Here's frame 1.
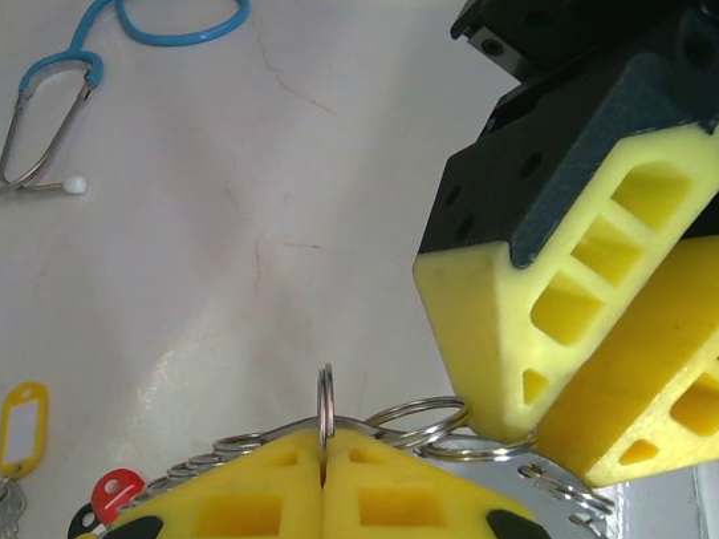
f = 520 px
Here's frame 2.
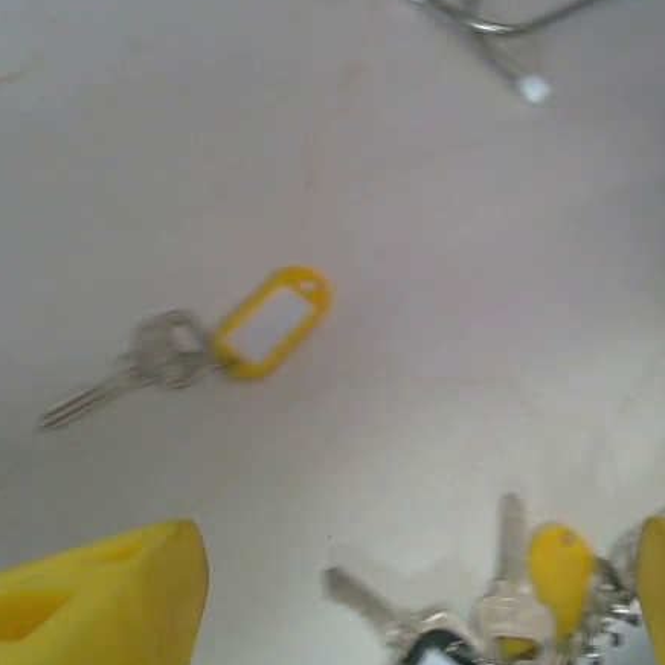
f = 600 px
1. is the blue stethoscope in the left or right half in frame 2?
Right.
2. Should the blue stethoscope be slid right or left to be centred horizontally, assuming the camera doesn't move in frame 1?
Right.
